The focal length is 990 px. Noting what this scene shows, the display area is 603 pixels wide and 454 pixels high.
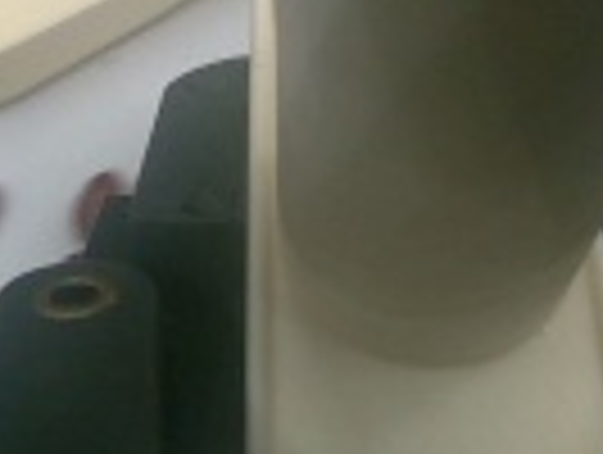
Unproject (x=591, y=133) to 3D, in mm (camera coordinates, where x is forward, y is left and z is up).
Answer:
(61, -18, 6)

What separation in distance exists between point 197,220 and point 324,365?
1.6 centimetres

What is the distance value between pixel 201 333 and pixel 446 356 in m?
0.020

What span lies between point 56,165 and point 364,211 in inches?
6.28

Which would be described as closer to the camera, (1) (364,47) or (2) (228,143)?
(1) (364,47)

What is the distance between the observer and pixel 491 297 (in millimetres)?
74

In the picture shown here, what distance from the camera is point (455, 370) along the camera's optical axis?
77 mm

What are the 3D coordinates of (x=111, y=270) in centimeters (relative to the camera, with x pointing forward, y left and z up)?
(7.8, 1.5, -0.3)

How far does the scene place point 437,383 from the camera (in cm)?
7.6

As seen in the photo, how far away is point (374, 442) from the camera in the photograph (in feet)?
0.241

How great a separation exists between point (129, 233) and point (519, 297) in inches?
1.29

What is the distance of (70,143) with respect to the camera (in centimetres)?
22.1

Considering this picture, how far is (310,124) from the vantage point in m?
0.068

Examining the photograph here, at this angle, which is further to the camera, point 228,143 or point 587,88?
point 228,143

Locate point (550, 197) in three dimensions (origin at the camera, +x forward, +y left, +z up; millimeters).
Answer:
(66, -17, 2)

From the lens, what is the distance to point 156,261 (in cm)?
8.2

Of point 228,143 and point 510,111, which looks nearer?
point 510,111

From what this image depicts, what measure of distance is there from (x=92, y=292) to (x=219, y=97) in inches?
1.25

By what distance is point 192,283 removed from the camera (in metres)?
0.082

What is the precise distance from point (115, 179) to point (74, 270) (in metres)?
0.138

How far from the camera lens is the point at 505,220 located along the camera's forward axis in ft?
0.219
